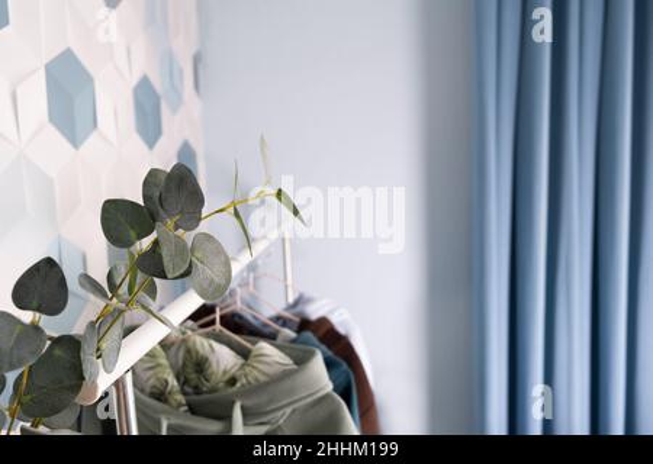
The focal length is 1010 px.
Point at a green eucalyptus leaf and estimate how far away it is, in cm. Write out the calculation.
Position in the image: (52, 379)
Edges: (32, 416), (77, 338)
Span in the image = √((77 − 32)² + (416 − 338)²) = 90 px
True span ≈ 7.4 cm
Distance from the camera = focal length × true span / span in the image = 1010 × 7.4 / 90 = 83.0 cm
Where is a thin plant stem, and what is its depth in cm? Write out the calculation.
Position in the image: (148, 248)
Edges: (96, 319), (273, 192)
Span in the image = √((273 − 96)² + (319 − 192)²) = 218 px
True span ≈ 20.2 cm
Distance from the camera = focal length × true span / span in the image = 1010 × 20.2 / 218 = 93.6 cm
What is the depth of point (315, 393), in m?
1.295
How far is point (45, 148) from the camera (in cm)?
117.3
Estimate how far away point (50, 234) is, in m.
1.194
